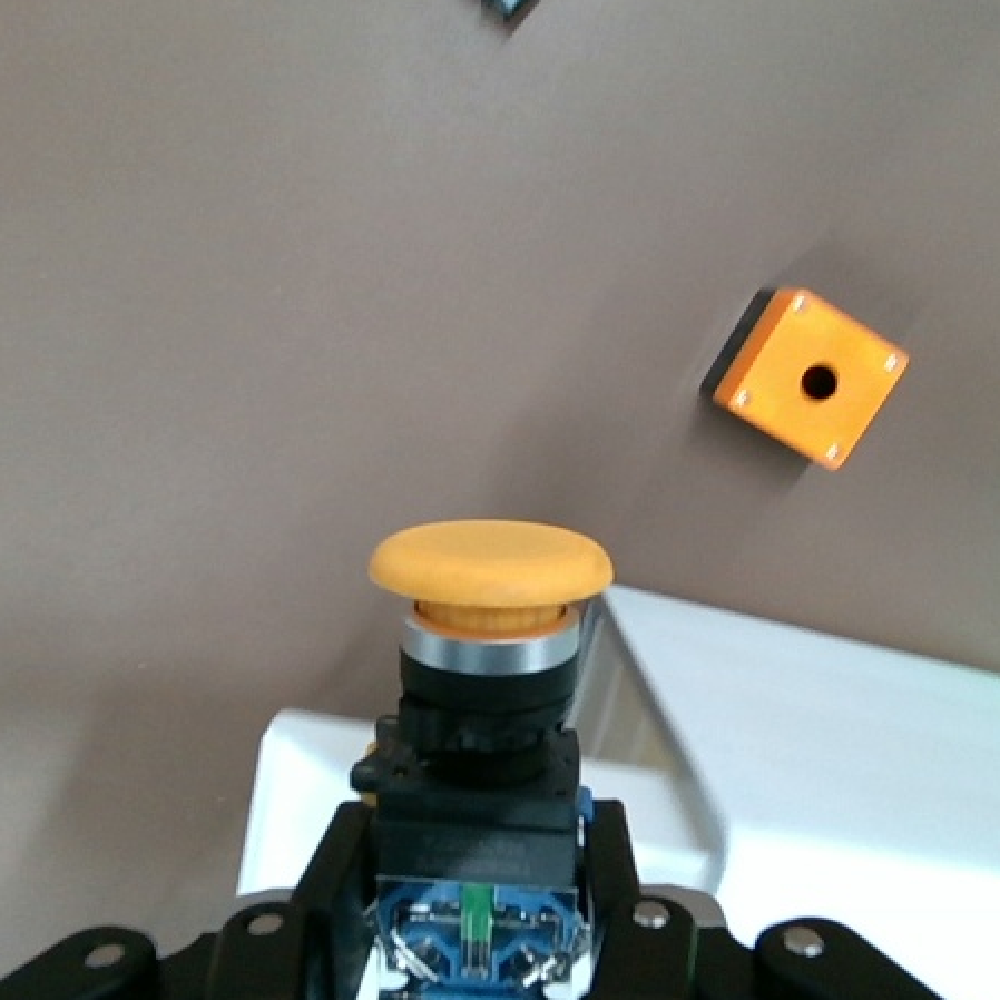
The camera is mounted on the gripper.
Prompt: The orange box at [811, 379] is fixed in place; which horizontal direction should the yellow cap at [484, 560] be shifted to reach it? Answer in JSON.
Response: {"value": "right"}

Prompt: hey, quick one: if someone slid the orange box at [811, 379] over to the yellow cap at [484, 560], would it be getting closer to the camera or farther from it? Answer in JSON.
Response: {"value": "closer"}

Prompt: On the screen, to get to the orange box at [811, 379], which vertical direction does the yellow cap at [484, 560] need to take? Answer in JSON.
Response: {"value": "up"}

